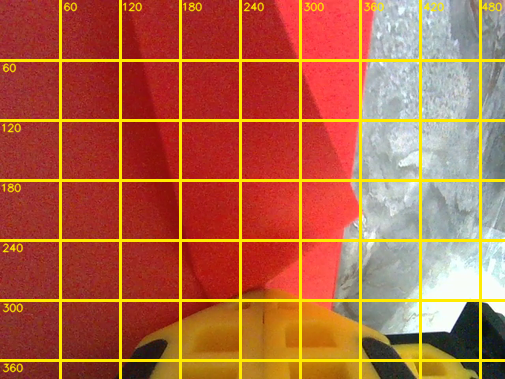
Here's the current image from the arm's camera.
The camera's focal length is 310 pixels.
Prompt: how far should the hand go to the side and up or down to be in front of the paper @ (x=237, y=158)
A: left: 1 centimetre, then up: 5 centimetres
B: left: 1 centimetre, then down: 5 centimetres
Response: A

